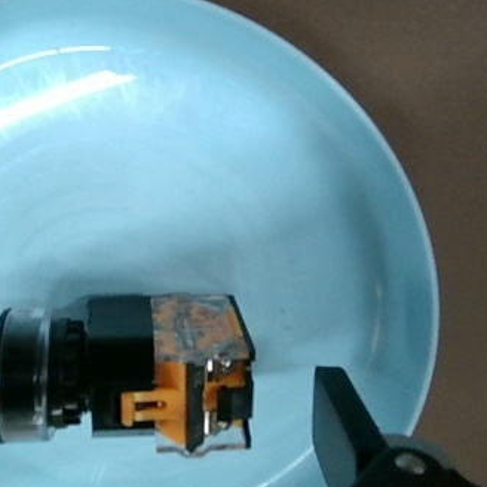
Measured left/right from the fingertips, the glossy pale blue plate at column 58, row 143 sits 0.024 m left.
Aiming the end effector at the glossy pale blue plate requires, in the camera image, a move up.
From where the picture was taken, the glossy pale blue plate is about 0.162 m away.
